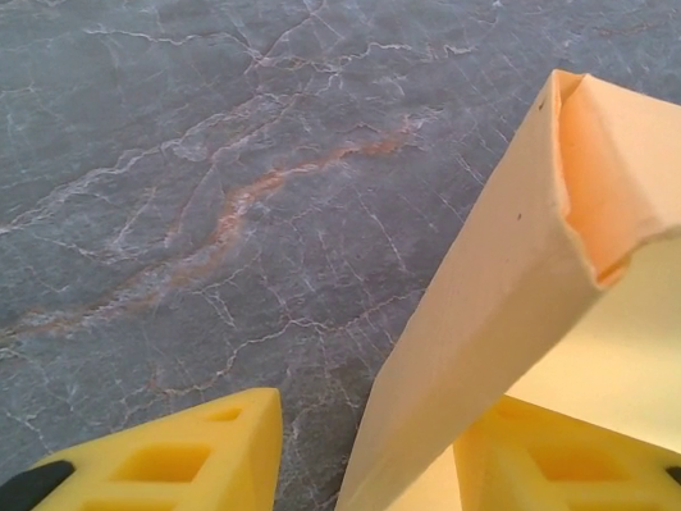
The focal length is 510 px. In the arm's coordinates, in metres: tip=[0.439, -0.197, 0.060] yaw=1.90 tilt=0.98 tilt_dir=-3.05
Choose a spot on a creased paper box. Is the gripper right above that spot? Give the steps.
Creased paper box: at (568, 231)
Spot straight below the gripper: (311, 435)
Gap right in the picture ≈ 0.006 m
Gap up in the picture ≈ 0.013 m
Picture right, in the arm's axes = (cos(yaw), sin(yaw)) = (cos(1.90), sin(1.90)) = (-0.323, 0.946)
Picture up, in the arm's axes = (-sin(yaw), cos(yaw)) = (-0.946, -0.323)
Move = gap right * picture right + gap up * picture up = 0.006 * (-0.323, 0.946) + 0.013 * (-0.946, -0.323) = (-0.014, 0.001) m
Goal = tip + move = (0.439, -0.197) + (-0.014, 0.001) = (0.425, -0.196) m
Length of the move = sqrt((-0.014)^2 + 0.001^2) = 0.014 m
Lined up (within 0.02 m)? 0.014 < 0.02, so yes
